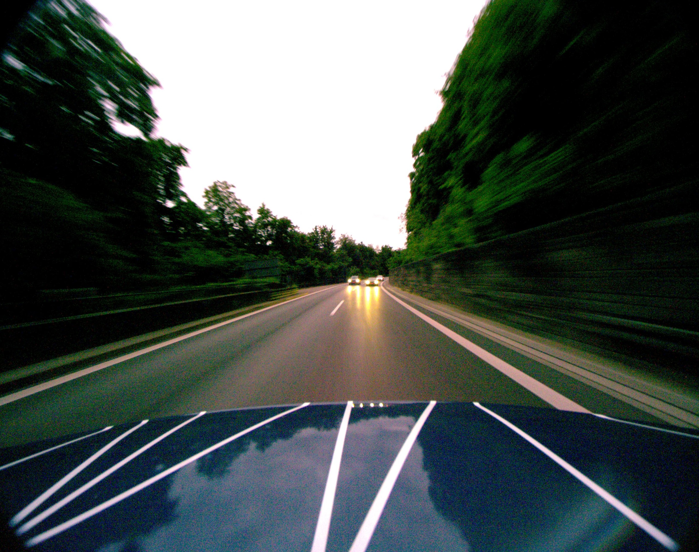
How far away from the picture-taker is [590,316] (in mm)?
4264

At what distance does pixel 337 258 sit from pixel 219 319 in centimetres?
7082

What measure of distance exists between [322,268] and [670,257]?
6415cm

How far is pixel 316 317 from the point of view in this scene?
10.0m

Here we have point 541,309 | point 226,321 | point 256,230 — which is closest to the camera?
point 541,309

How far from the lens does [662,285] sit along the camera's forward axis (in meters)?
3.28

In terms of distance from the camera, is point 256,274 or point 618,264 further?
point 256,274

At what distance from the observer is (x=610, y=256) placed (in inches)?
157

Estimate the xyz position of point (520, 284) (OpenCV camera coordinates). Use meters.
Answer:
(4.26, 0.15, 6.17)

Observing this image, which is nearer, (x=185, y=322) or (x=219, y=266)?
(x=185, y=322)

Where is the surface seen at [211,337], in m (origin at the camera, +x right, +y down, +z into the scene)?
(-4.02, 1.69, 7.06)

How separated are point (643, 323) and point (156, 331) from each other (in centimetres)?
1031

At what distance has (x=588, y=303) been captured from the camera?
171 inches

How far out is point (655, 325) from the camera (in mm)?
3323

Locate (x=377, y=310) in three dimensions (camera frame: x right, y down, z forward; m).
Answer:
(1.29, 1.52, 11.75)

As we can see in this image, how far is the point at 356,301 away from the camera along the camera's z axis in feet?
53.7

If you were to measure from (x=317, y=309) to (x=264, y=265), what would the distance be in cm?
1173

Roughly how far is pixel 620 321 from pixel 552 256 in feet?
5.87

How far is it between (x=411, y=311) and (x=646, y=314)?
7886 millimetres

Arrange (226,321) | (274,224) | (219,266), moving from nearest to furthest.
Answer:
(226,321) → (219,266) → (274,224)

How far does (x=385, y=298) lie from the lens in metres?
17.7

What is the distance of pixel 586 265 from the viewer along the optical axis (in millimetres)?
4408

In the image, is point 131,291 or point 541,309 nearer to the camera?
point 541,309
